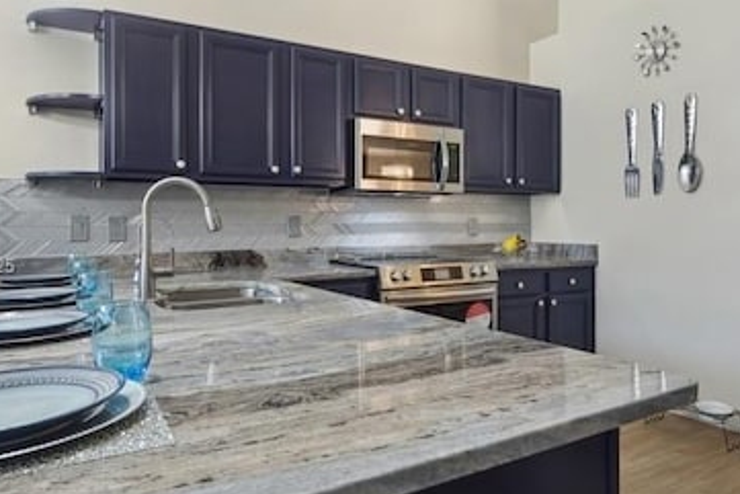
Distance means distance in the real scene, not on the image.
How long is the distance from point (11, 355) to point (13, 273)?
6.98ft

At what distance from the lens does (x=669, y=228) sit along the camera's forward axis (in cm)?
354

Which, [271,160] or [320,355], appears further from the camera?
[271,160]

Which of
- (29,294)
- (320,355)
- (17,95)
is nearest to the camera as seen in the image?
(320,355)

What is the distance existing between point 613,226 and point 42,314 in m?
3.34

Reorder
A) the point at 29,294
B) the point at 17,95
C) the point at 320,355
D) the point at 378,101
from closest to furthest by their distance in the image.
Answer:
the point at 320,355 → the point at 29,294 → the point at 17,95 → the point at 378,101

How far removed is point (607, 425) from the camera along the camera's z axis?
2.51ft

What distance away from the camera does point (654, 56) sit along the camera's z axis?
3.63 meters

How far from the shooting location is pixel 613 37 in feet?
12.8

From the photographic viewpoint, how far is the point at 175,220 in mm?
3463

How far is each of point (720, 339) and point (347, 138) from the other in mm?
2358

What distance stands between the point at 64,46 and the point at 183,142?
76cm

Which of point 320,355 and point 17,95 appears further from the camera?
point 17,95

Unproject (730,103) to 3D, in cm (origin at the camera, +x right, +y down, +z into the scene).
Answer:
(193, -76, 322)

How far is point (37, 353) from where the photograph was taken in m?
1.23

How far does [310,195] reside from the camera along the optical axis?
384 centimetres

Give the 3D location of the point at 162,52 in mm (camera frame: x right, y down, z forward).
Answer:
(-985, -930, 3064)

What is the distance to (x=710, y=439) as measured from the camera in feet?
10.1

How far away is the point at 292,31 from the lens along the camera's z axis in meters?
3.79

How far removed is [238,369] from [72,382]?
0.26 metres

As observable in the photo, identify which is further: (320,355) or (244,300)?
(244,300)

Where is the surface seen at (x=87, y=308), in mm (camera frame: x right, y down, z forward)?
(-726, 161, 1637)

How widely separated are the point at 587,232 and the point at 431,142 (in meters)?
1.28
